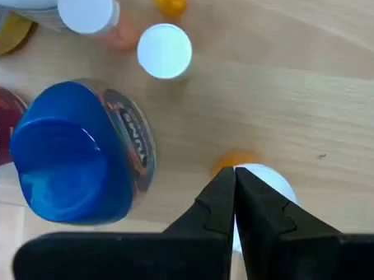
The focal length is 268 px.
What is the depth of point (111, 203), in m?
0.11
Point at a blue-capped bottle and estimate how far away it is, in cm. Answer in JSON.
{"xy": [74, 160], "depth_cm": 10.2}
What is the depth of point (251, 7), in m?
0.19
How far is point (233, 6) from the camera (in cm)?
18.7
